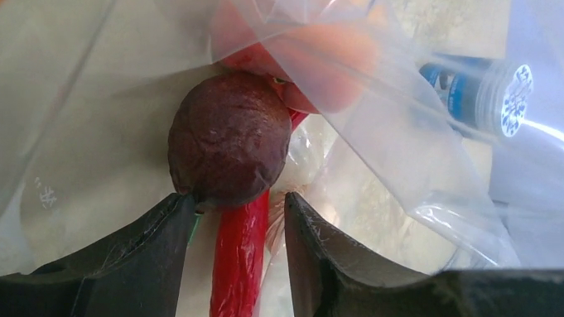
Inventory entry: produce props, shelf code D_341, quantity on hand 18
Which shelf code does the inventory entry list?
D_341

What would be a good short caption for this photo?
Gripper reaching for items among clear plastic

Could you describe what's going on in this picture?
Two black gripper fingers reach in from the bottom edge toward a dark, purplish-brown round object and a long, shiny red one. Clear plastic sheeting drapes over much of the view, covering some orange-red rounded items. On the right there is also a small container with a white cap and a blue band.

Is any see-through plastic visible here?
Yes, clear plastic sheeting.

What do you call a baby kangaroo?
A joey

The red chili at column 236, row 270 within 0.03 meters of the fingers' ends? (yes/no)
No

